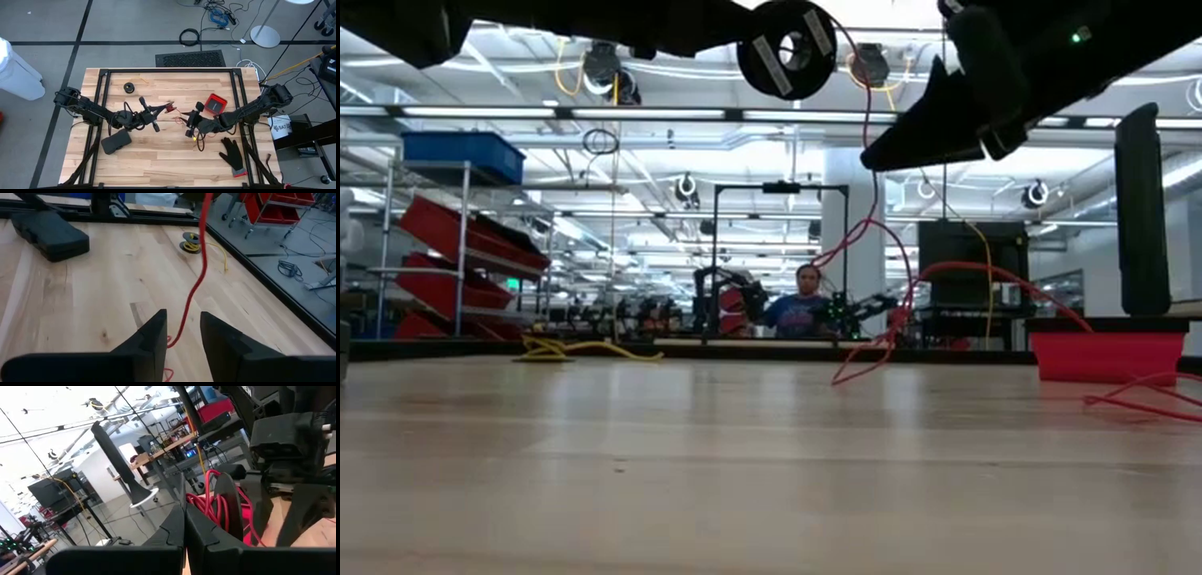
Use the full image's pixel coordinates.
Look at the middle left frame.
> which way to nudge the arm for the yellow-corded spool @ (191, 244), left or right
right
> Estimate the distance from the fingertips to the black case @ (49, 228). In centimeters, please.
39.2 centimeters
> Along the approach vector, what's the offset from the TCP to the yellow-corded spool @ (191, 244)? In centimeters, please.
40.5 centimeters
